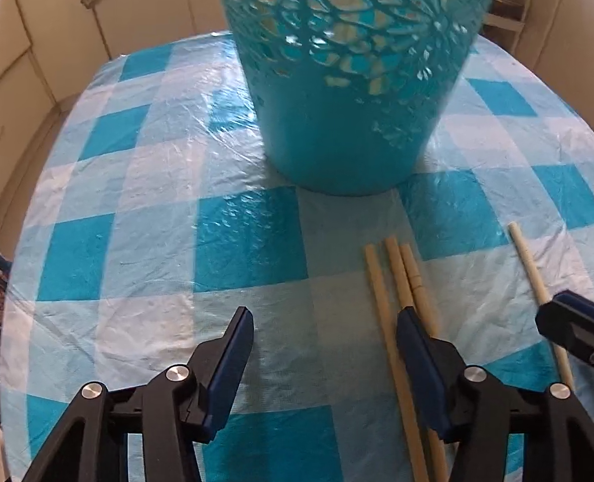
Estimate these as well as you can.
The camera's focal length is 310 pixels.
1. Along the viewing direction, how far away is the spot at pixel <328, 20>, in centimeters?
The distance from the camera to the spot at pixel <328, 20> is 7.7 cm.
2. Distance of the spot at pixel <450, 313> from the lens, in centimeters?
Looking through the camera, the spot at pixel <450, 313> is about 12.6 cm away.
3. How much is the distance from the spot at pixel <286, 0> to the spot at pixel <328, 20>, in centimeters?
The Euclidean distance from the spot at pixel <286, 0> to the spot at pixel <328, 20> measures 1.5 cm.
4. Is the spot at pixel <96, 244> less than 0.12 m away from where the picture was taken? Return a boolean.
False
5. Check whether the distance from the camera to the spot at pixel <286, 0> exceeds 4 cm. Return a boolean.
True
